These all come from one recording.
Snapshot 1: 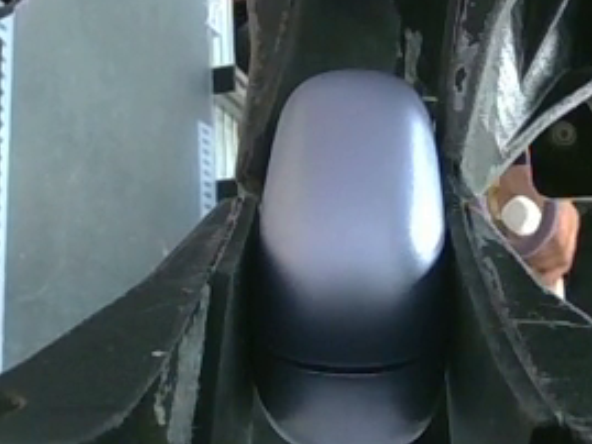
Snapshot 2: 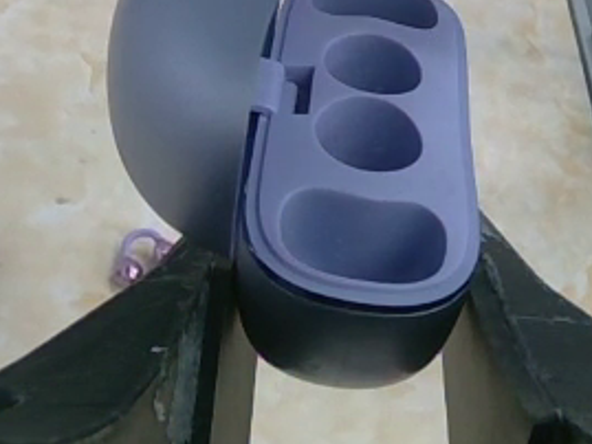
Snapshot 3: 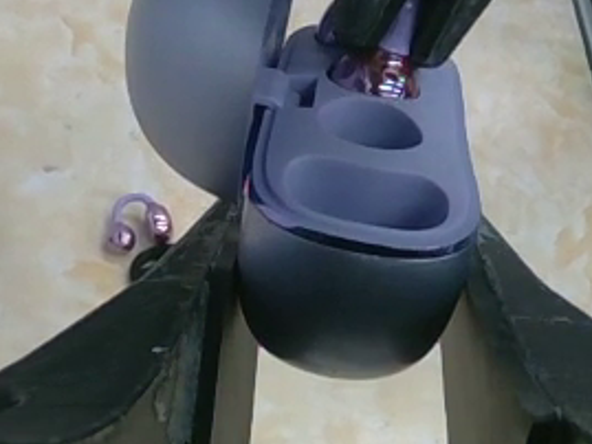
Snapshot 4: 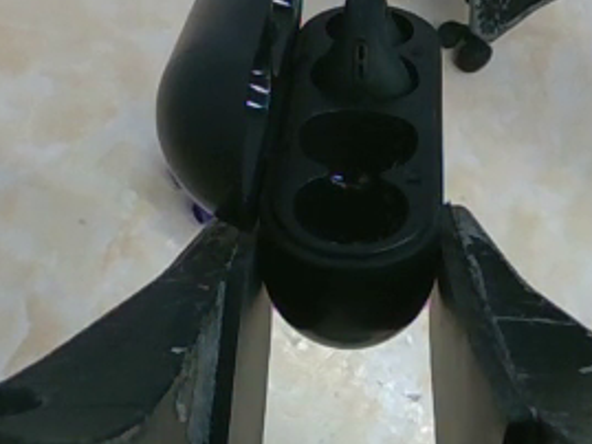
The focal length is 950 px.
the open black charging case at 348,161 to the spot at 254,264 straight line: 2.2 cm
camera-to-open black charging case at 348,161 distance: 13.3 cm
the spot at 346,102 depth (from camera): 13.3 cm
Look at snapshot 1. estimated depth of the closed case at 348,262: 12.0 cm
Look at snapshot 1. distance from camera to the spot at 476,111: 15.4 cm
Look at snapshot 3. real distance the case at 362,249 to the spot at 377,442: 32.3 cm
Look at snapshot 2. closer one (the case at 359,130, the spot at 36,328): The case at 359,130
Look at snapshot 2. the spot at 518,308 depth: 9.9 cm
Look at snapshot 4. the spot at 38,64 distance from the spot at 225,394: 29.4 cm
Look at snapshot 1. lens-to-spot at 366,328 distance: 12.0 cm
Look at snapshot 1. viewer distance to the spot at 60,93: 68.5 cm
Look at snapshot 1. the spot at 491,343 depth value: 9.7 cm
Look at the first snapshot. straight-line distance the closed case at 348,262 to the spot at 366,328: 0.8 cm
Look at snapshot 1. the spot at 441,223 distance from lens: 12.9 cm
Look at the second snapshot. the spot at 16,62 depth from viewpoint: 49.0 cm
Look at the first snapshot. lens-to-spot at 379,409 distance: 12.3 cm
